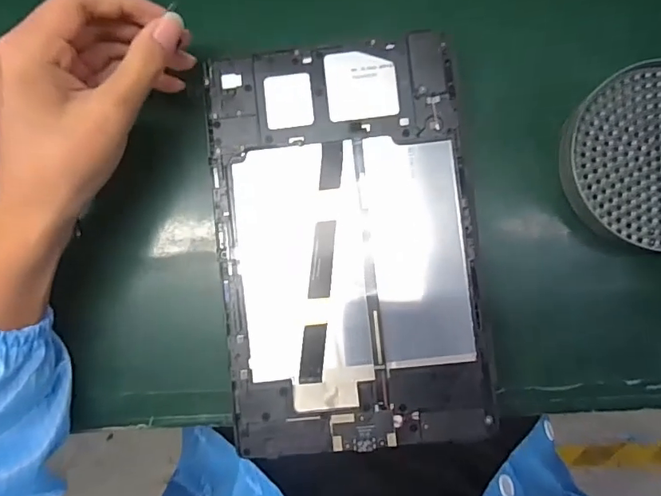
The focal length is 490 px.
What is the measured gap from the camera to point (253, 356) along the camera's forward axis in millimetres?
295

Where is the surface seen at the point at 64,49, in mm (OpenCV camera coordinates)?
(-129, -96, 239)

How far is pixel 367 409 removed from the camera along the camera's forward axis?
28.6 centimetres

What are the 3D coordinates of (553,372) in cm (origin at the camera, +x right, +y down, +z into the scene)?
(14.1, 7.9, 31.2)

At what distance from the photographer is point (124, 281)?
356 mm

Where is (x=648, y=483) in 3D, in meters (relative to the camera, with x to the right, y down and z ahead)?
(0.657, 0.487, 1.025)

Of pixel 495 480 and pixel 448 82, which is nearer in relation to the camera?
pixel 448 82

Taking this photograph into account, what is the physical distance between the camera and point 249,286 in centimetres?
29.7

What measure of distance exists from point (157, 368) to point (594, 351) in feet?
0.965

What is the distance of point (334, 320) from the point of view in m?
0.293

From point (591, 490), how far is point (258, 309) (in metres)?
1.103

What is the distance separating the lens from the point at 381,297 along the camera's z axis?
0.292 meters

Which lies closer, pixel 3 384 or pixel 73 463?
pixel 3 384

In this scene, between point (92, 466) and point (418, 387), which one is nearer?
point (418, 387)

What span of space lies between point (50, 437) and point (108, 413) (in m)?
0.045

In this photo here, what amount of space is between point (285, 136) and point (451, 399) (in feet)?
0.600

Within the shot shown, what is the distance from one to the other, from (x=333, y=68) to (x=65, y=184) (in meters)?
0.164

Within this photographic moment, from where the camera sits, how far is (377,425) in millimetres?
285

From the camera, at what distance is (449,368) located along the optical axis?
0.942ft

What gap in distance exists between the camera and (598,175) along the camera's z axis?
0.304 meters

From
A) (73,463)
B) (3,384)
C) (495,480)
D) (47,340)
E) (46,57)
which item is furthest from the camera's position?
(73,463)

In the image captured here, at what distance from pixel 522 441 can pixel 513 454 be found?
24mm

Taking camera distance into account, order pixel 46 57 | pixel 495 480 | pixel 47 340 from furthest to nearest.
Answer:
pixel 495 480 → pixel 47 340 → pixel 46 57
